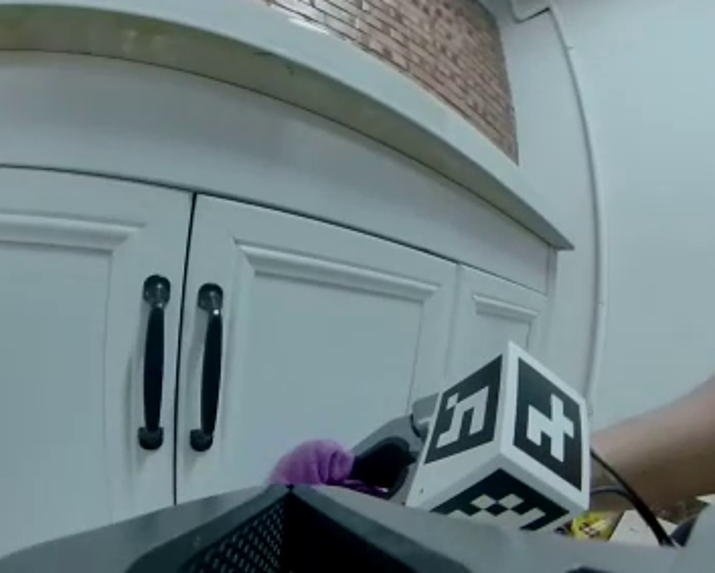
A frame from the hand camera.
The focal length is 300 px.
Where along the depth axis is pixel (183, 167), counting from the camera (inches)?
That's 7.4 in.

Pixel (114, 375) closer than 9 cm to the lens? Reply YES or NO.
NO

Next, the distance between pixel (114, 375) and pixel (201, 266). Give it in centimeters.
Looks like 9.7 cm.

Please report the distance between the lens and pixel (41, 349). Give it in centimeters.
Roughly 12.6 cm from the viewpoint.

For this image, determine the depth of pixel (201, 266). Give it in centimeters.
About 19.4 cm from the camera.

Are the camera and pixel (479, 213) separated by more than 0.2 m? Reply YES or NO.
YES

